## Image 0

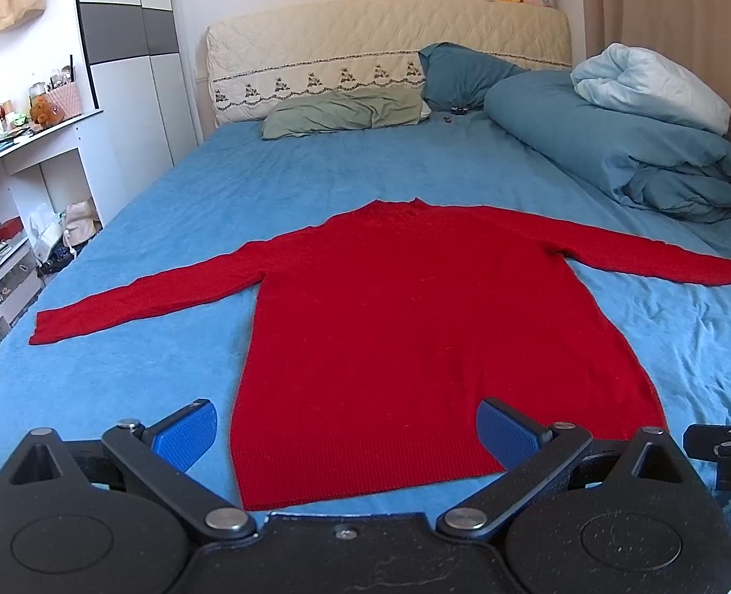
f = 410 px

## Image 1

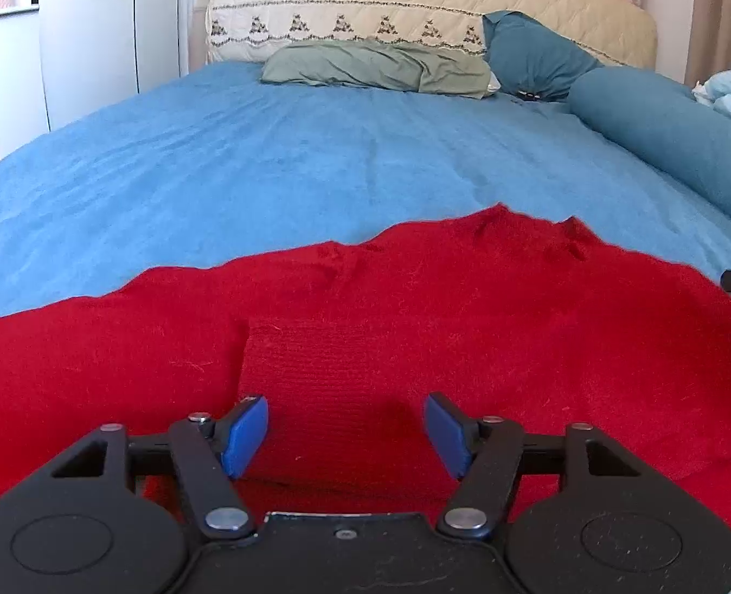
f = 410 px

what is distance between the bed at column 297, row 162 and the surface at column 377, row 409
About 30.6 centimeters
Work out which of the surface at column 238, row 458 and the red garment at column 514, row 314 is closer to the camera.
The surface at column 238, row 458
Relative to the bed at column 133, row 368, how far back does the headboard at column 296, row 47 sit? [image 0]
About 121.2 centimeters
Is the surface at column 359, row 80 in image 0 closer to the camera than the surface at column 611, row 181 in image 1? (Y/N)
N
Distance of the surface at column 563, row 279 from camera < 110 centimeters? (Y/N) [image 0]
Y
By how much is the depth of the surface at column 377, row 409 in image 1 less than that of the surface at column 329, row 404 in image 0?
18.1 centimeters
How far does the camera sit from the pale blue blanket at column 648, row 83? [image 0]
About 65.9 centimeters
